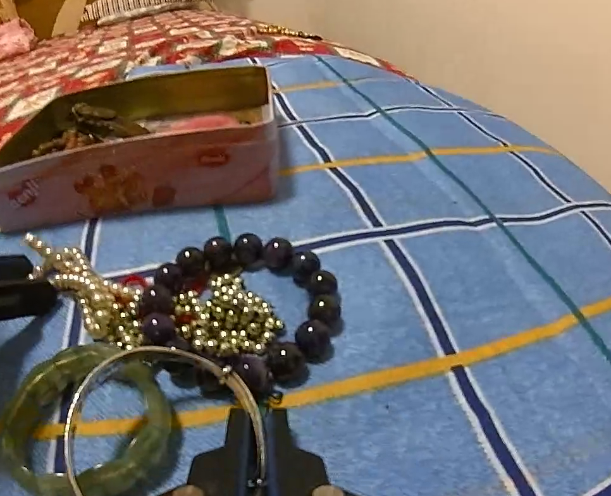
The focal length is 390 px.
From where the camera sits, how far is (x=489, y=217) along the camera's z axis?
0.214 meters

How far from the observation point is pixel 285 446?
9.0cm

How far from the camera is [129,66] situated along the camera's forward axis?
0.493 m

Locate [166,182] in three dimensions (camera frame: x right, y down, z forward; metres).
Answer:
(-0.077, -0.039, 0.207)

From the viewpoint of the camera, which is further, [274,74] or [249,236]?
[274,74]

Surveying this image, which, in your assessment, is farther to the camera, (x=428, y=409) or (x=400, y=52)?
(x=400, y=52)

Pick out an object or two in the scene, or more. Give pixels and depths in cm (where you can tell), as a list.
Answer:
- red patchwork quilt (31,81)
- striped pillow (144,2): 153.3 cm

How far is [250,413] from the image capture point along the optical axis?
11.2 cm

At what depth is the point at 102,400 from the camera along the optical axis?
4.82 inches

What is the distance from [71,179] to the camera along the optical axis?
19.5 centimetres

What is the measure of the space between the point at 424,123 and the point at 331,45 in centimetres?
43.1

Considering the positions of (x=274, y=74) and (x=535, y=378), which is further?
(x=274, y=74)

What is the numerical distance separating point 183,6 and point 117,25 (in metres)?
0.384

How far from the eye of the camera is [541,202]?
228 mm

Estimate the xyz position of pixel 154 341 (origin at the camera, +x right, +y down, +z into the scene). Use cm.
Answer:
(-5.6, 3.4, 13.2)

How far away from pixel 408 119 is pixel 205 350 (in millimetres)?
265

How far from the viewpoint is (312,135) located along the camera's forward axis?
29.1cm

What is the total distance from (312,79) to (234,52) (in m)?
0.197
